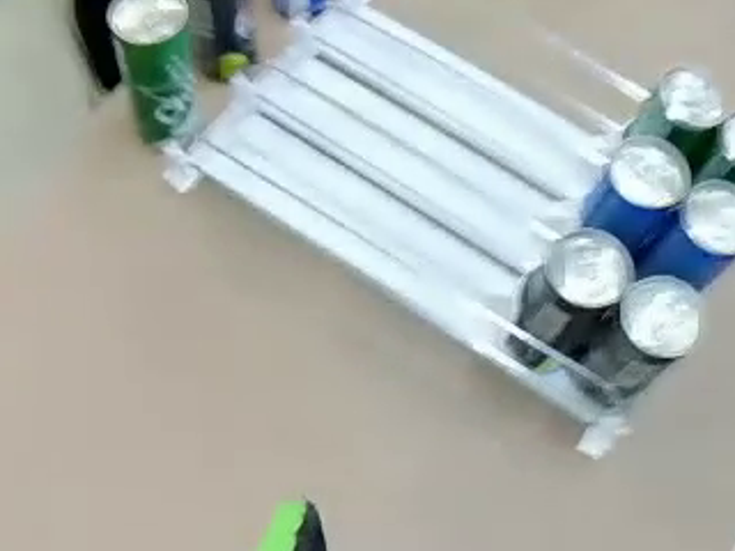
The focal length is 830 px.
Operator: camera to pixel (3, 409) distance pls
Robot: About 54 centimetres
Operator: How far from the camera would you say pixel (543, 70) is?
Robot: About 69 centimetres
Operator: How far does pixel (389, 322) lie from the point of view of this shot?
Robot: About 59 centimetres
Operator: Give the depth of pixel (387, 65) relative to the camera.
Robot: About 67 centimetres
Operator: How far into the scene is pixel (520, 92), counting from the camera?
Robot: About 68 centimetres
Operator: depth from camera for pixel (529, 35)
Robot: About 71 centimetres
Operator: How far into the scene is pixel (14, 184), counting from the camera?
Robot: About 160 centimetres
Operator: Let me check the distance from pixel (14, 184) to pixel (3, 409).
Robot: About 119 centimetres
